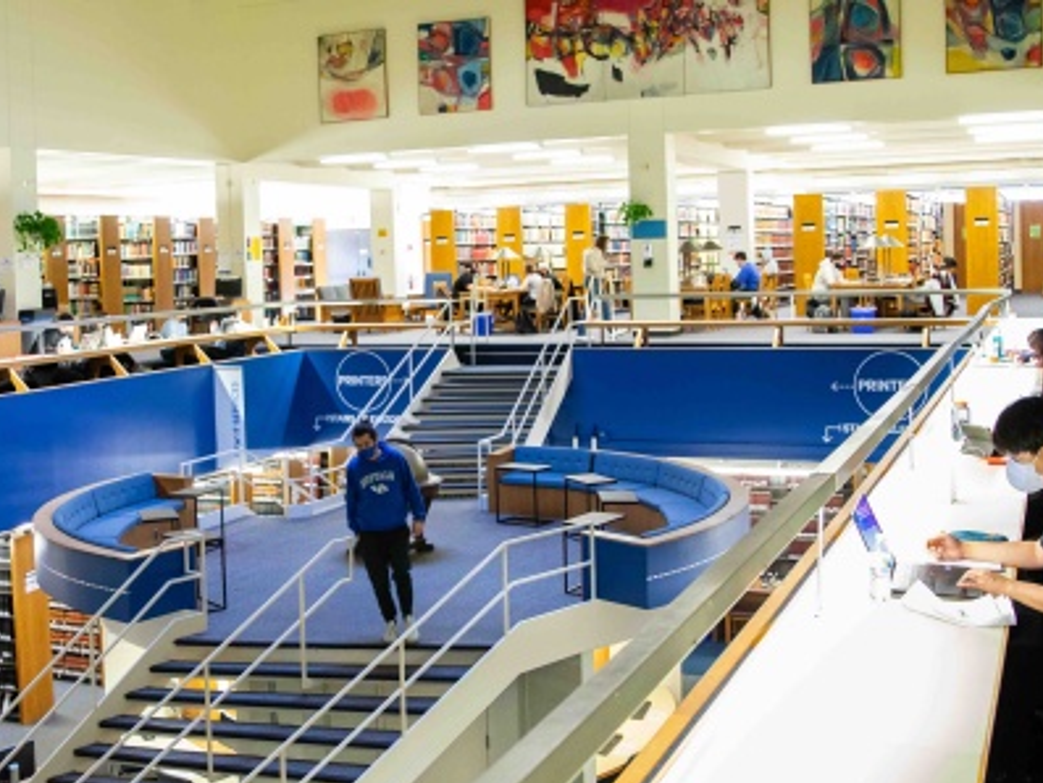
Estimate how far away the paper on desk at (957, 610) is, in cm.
327.0
